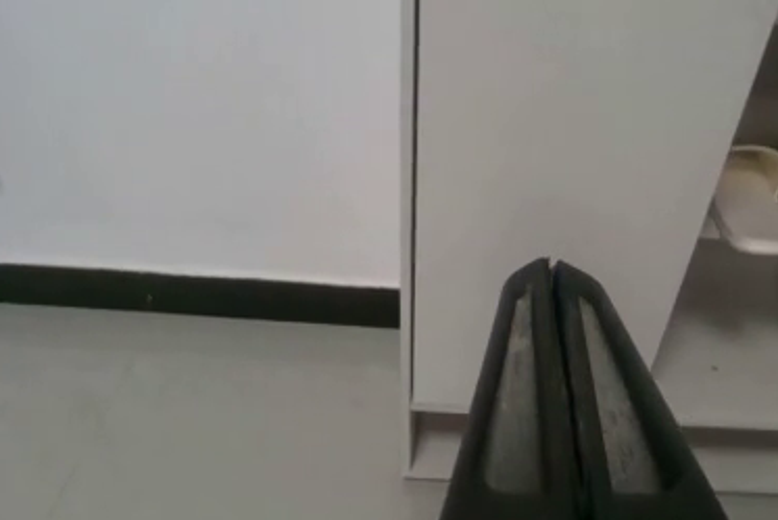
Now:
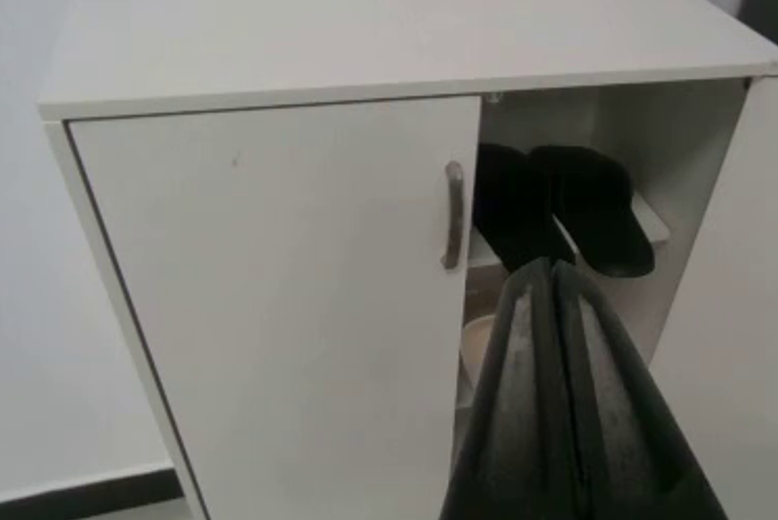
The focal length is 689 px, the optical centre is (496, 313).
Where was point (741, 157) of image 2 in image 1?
out of view
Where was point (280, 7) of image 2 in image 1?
out of view
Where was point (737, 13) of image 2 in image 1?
out of view
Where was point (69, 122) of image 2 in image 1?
out of view
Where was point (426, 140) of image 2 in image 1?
out of view
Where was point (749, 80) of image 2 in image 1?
out of view
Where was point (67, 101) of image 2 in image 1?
out of view
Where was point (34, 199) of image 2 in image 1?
out of view
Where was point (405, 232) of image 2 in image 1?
out of view
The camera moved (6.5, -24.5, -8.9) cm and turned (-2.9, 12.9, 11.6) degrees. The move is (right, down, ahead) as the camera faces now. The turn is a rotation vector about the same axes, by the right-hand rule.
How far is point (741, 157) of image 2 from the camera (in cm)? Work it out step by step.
In image 1: out of view, so can't triangulate
Depth by eye ≈ 56.4 cm
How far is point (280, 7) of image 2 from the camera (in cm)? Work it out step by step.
In image 1: out of view, so can't triangulate
Depth by eye ≈ 48.7 cm
